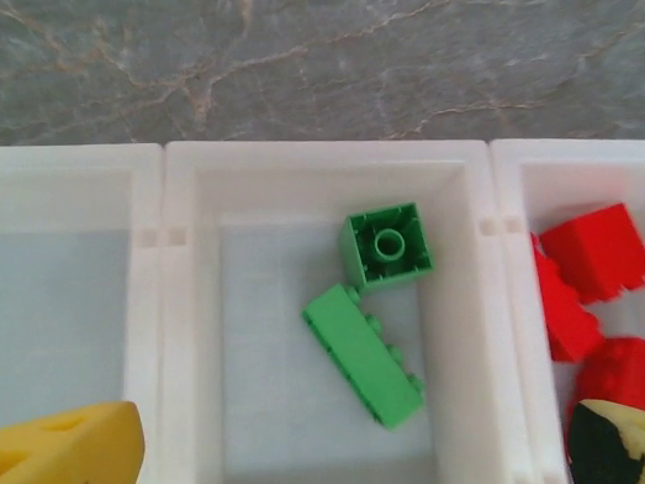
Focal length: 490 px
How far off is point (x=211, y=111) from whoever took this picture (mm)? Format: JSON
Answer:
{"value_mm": 264}
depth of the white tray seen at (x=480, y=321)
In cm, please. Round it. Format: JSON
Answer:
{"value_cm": 18}
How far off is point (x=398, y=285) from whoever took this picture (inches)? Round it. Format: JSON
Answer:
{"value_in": 10}
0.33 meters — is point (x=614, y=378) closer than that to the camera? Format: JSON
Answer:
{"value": true}
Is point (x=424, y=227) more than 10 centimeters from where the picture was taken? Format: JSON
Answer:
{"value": true}
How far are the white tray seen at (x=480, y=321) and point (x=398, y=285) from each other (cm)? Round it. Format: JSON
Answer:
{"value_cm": 7}
